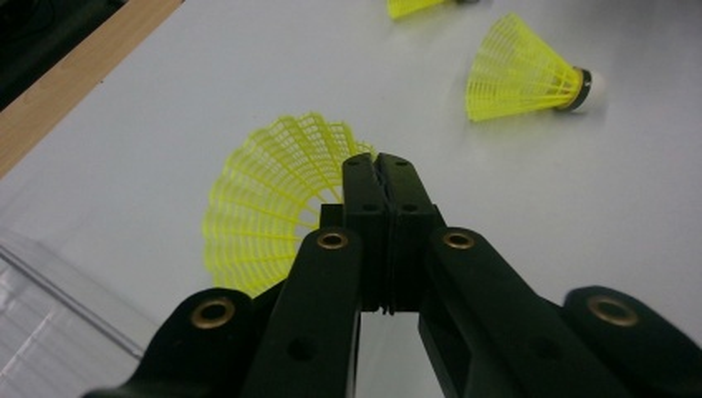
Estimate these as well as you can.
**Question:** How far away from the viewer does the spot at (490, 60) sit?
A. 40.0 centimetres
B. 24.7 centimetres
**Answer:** B. 24.7 centimetres

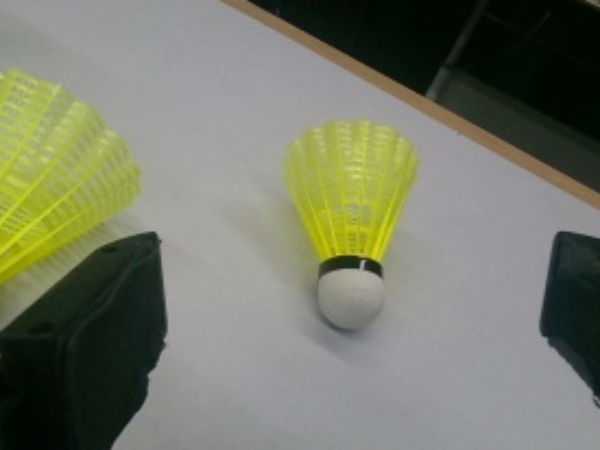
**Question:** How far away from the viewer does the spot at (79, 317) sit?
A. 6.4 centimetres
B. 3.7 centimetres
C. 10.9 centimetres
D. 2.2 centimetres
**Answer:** A. 6.4 centimetres

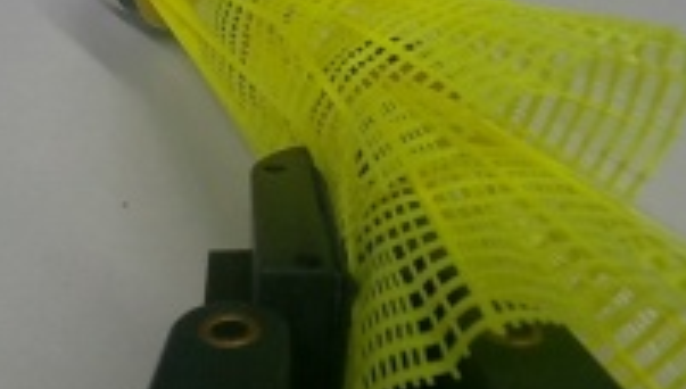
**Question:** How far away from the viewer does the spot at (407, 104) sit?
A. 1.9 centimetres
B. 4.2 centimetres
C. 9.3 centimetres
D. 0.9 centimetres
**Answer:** C. 9.3 centimetres

